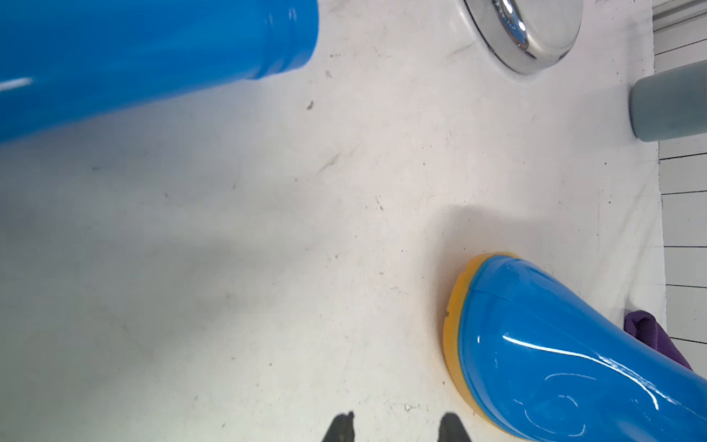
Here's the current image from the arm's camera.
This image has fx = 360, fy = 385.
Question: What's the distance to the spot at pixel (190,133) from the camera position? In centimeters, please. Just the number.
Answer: 11.5

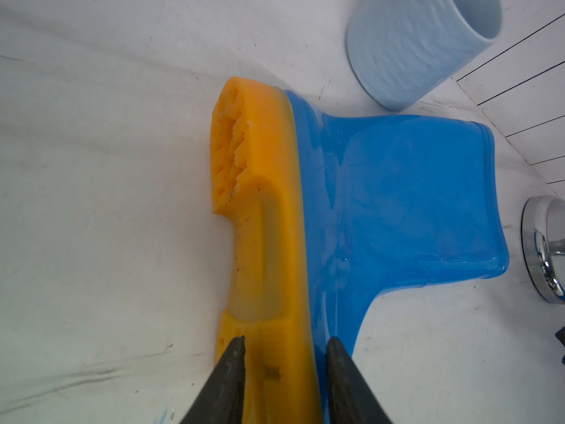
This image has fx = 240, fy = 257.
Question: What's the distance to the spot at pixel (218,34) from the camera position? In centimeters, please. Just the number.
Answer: 17.2

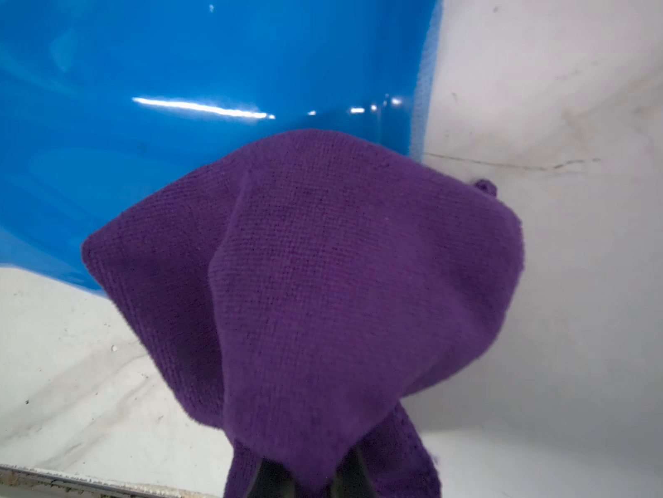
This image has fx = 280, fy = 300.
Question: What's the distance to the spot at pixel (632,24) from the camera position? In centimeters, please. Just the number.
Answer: 10.1

